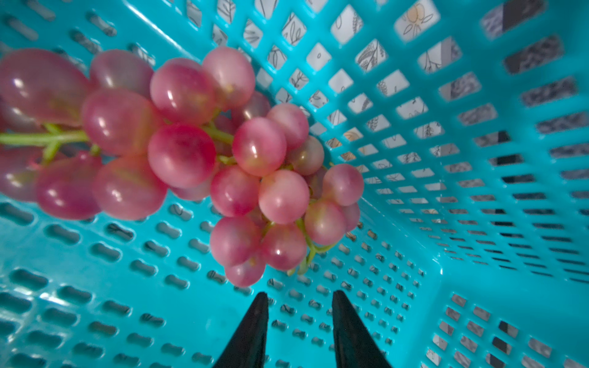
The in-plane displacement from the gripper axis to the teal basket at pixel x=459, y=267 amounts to 0.12 metres right and 0.04 metres down.
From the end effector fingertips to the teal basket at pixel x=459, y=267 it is 0.14 metres.
